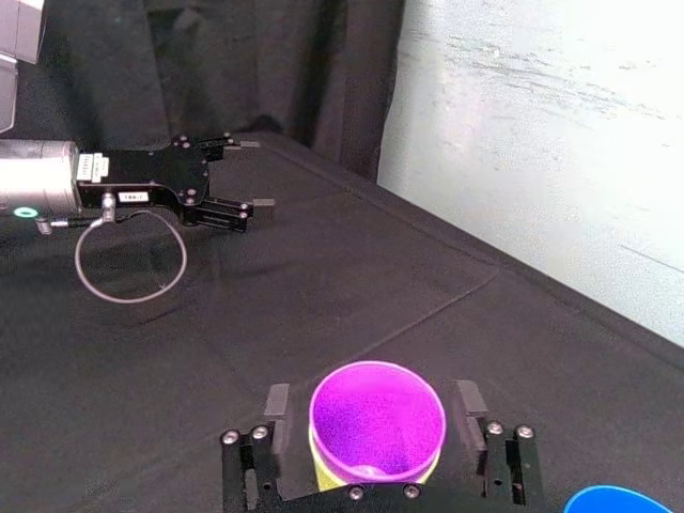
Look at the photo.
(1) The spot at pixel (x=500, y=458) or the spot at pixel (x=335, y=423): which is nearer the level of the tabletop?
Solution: Of the spot at pixel (x=500, y=458) and the spot at pixel (x=335, y=423), the spot at pixel (x=335, y=423) is lower.
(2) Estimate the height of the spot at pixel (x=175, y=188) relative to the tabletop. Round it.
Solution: The spot at pixel (x=175, y=188) is 12 centimeters above the tabletop.
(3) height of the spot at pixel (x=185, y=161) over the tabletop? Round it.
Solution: Relative to the tabletop, the height of the spot at pixel (x=185, y=161) is 13 centimeters.
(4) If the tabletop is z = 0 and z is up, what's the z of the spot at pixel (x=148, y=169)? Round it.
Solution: The spot at pixel (x=148, y=169) is 13 centimeters above the tabletop.
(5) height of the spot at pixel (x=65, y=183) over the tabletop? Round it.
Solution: The spot at pixel (x=65, y=183) is 13 centimeters above the tabletop.
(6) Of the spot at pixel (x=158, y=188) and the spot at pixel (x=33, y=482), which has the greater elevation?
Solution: The one that's higher is the spot at pixel (x=158, y=188).
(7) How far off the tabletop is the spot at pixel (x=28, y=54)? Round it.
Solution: Relative to the tabletop, the height of the spot at pixel (x=28, y=54) is 22 centimeters.
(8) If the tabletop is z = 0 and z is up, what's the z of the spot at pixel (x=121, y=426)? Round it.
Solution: Measured up from the tabletop, the spot at pixel (x=121, y=426) is at 0 centimeters.
